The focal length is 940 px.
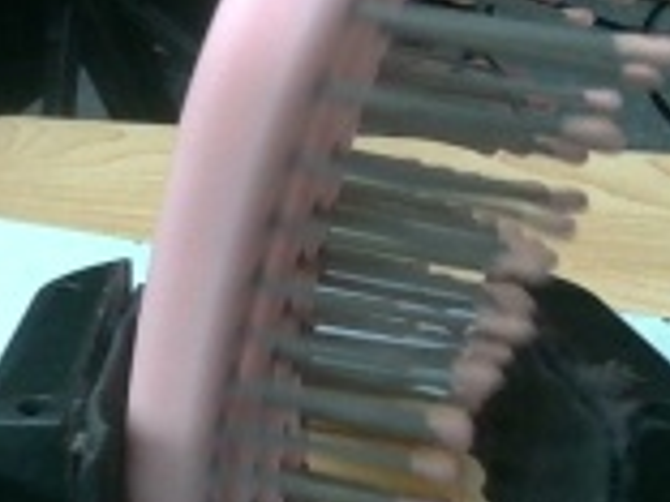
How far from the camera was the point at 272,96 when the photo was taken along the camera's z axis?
0.220 feet

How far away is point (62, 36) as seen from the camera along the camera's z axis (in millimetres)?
1274

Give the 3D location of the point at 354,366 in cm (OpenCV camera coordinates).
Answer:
(0.1, 1.0, 8.4)

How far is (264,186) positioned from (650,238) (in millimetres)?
288

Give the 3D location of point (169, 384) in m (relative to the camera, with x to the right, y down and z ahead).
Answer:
(-0.013, 0.011, 0.074)

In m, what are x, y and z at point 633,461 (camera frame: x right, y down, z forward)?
(0.023, 0.016, 0.075)

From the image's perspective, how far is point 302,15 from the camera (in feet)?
0.217

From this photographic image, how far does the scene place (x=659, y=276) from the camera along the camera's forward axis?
0.322 meters

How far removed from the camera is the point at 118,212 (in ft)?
1.390

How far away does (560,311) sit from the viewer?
3.77 inches

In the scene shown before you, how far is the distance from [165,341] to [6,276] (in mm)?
333

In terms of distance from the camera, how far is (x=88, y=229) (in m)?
0.420

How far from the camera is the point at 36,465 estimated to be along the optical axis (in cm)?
7.0

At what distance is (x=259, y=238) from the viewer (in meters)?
0.071
